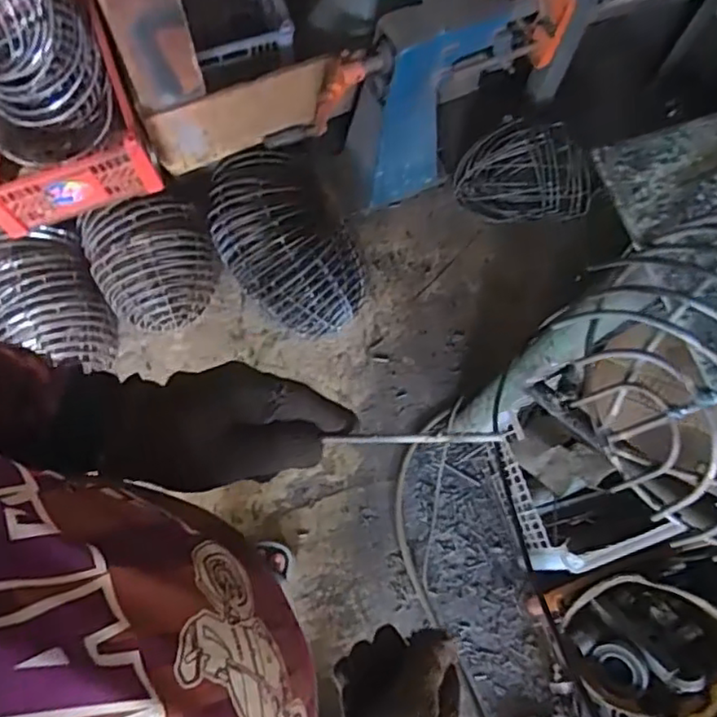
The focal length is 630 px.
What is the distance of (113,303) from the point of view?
128.8cm

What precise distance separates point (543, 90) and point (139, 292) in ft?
3.252

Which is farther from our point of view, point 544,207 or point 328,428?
point 544,207

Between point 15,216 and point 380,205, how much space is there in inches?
29.92

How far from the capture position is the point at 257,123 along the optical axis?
52.52 inches

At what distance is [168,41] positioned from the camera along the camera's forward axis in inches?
43.07

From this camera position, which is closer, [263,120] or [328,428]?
[328,428]

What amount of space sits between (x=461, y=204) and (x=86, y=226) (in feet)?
2.714

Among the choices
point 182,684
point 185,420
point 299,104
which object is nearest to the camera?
point 182,684

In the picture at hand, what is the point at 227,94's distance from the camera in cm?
122.2

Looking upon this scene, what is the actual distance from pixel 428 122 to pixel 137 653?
1.236 m

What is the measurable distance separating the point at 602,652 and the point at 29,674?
103.9cm

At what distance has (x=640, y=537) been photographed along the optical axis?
1.028 meters

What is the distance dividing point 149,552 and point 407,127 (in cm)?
117.9

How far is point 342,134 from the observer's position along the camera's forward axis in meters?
1.441

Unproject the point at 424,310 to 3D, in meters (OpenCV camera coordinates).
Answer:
(0.145, -0.107, 1.399)

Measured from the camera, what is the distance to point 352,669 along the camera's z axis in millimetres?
473

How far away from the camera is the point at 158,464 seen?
1.233 feet

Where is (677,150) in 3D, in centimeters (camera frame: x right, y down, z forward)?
(24.0, -15.7, 47.5)

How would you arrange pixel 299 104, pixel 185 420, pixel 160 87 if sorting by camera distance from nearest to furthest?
pixel 185 420
pixel 160 87
pixel 299 104

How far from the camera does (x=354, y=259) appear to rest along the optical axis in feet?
4.237

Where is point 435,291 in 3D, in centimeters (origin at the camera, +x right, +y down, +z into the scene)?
(17.2, -15.1, 141.6)

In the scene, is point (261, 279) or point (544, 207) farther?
point (544, 207)
